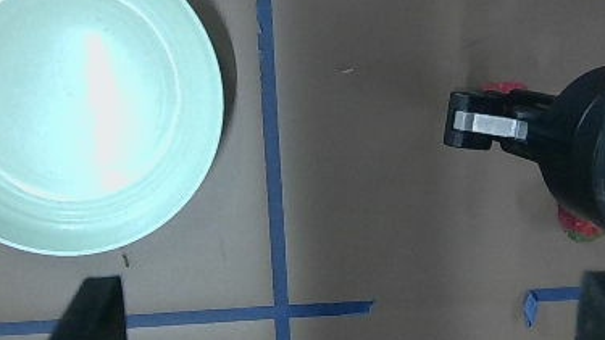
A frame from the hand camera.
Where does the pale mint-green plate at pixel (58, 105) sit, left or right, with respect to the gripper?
left
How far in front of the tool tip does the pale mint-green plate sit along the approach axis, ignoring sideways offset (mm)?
311 millimetres
